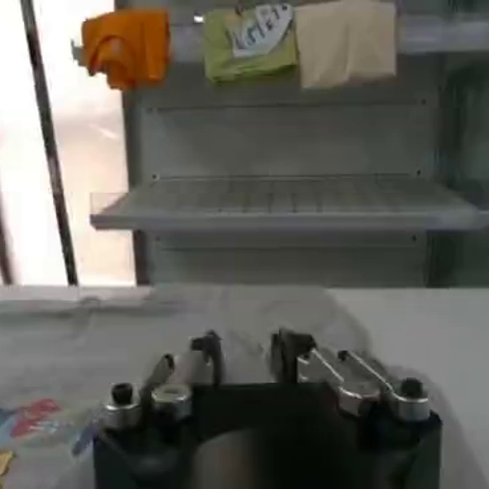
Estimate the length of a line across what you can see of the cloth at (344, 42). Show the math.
Real size ≈ 18.5 cm
Edges: (299, 47), (394, 37)
Size in the image = sqrt((394 - 299)^2 + (47 - 37)^2) = 96 px
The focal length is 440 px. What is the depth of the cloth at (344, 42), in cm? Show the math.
Distance from the camera = focal length * real size / size in the image = 440 * 18.5 / 96 = 84.8 cm
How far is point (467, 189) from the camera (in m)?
1.123
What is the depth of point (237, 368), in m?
0.343
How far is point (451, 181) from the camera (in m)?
1.211
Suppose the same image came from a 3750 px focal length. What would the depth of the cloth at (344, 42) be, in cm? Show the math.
Distance from the camera = focal length * real size / size in the image = 3750 * 18.5 / 96 = 722.7 cm
